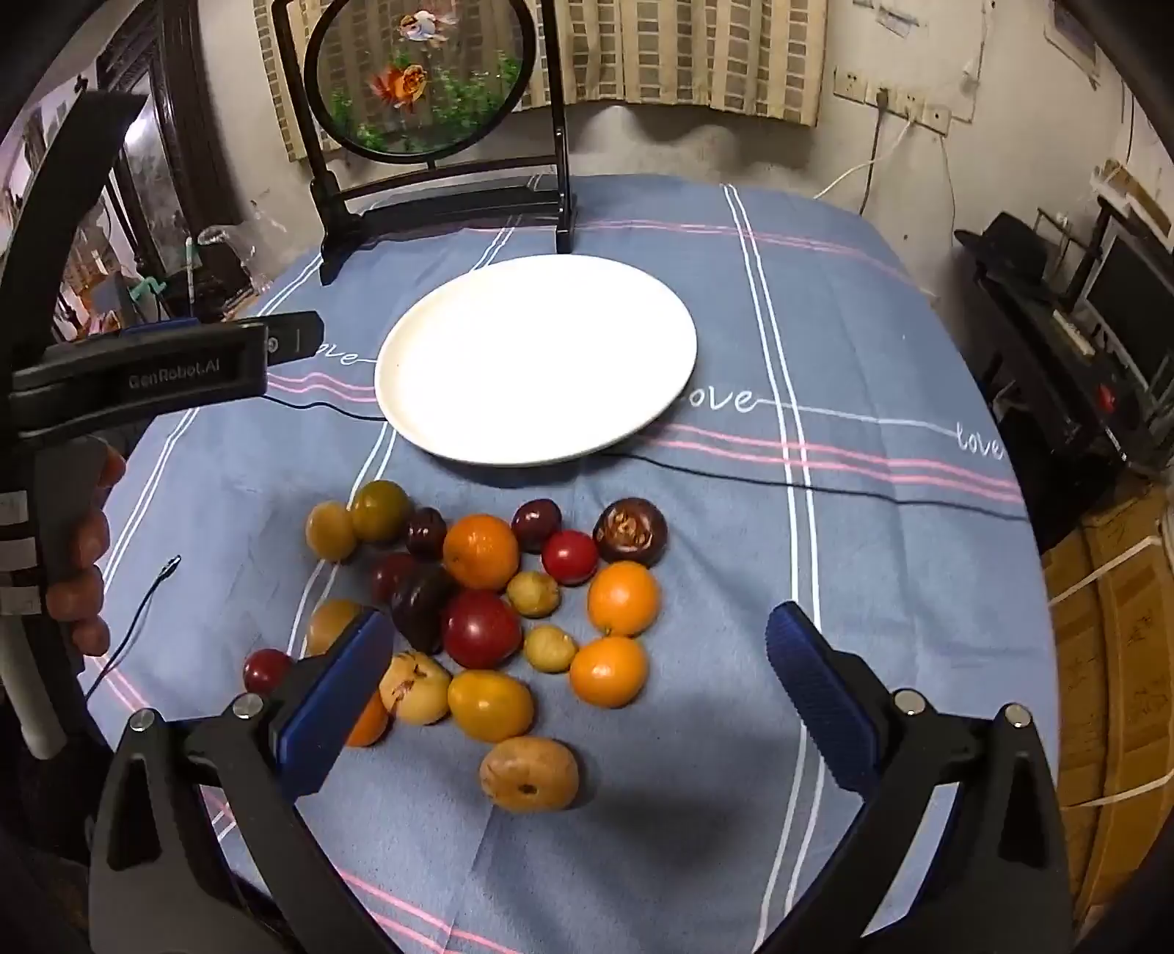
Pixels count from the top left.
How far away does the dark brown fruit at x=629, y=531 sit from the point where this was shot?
0.251 metres
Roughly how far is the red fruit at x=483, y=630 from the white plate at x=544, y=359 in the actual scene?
0.230 metres
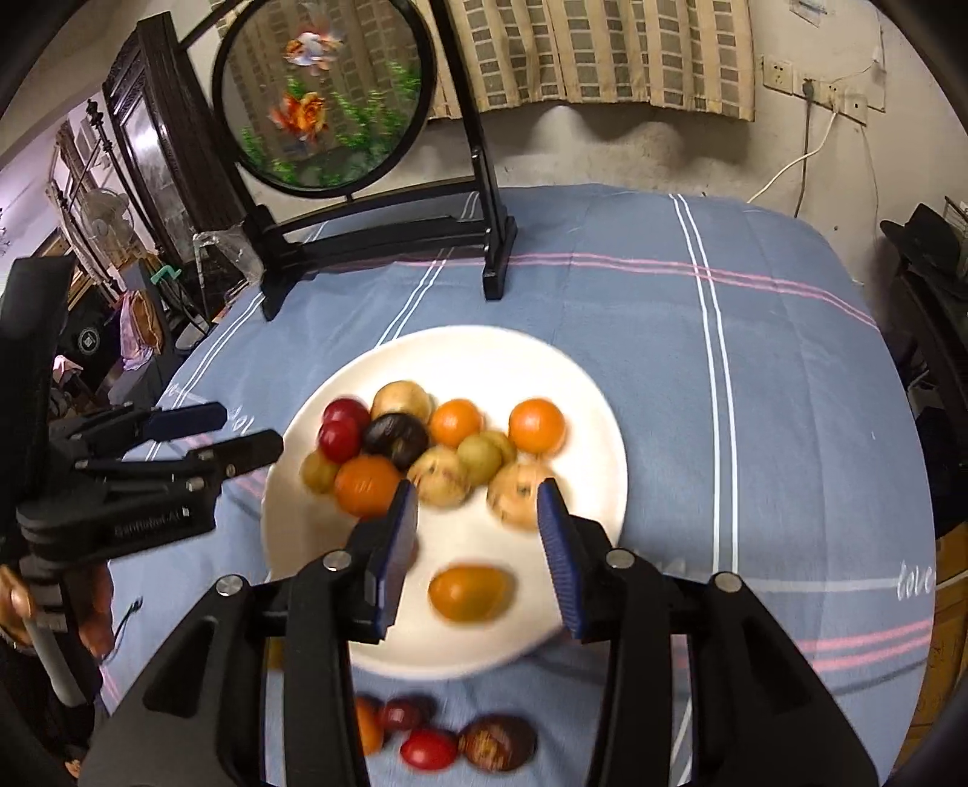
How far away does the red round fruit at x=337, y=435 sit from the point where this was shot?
0.233 metres
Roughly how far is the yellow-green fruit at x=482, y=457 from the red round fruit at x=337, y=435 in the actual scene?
0.096 metres
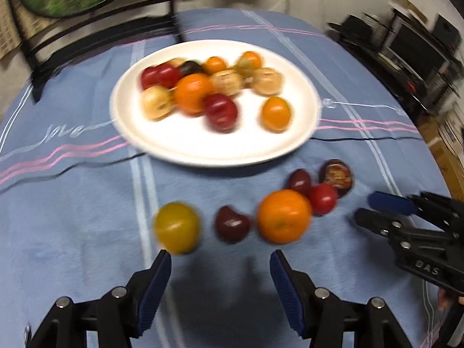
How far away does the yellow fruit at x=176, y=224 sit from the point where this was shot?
0.144 metres
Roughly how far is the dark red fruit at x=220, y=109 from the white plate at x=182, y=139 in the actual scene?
0.051 metres
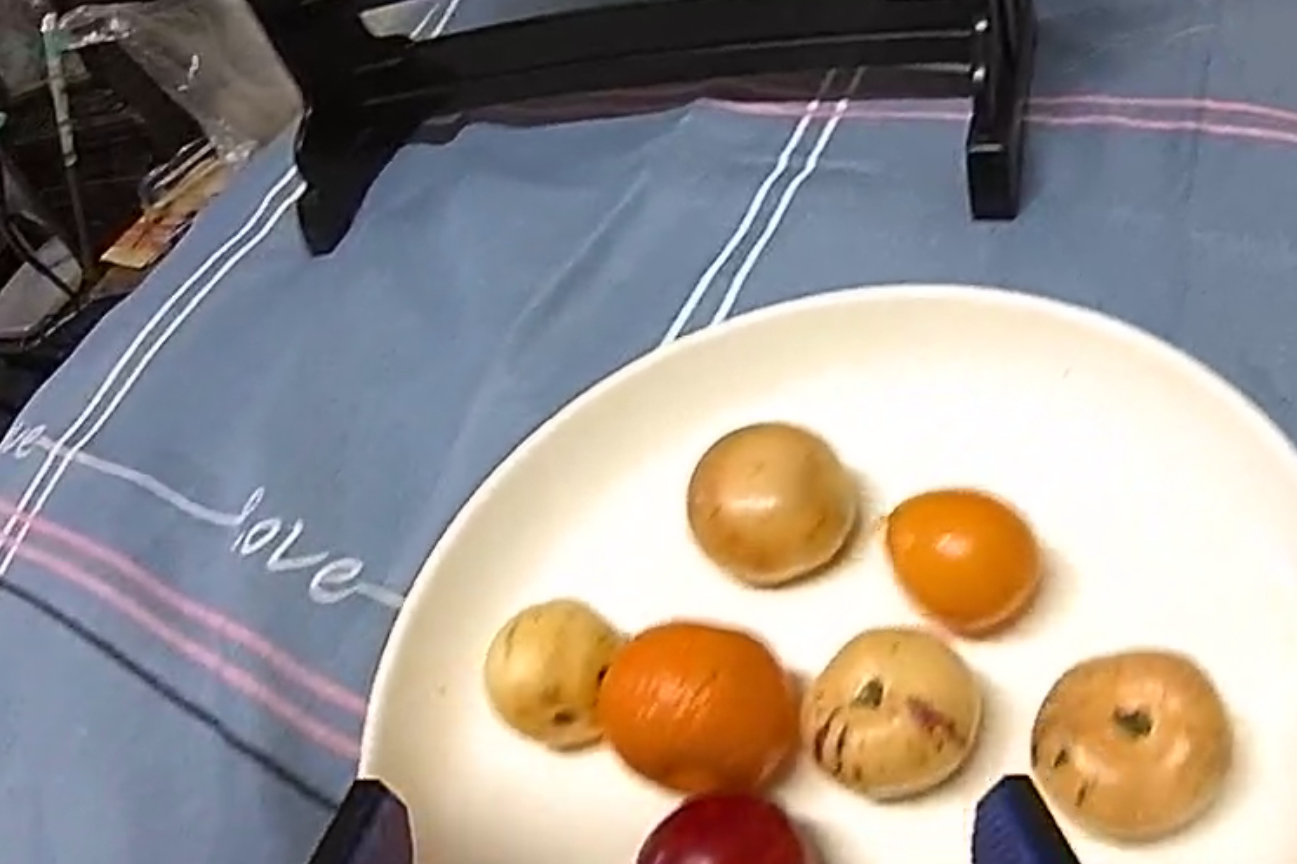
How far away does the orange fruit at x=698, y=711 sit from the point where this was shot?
0.236 metres
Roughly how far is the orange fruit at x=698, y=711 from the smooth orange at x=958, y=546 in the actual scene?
0.075 metres
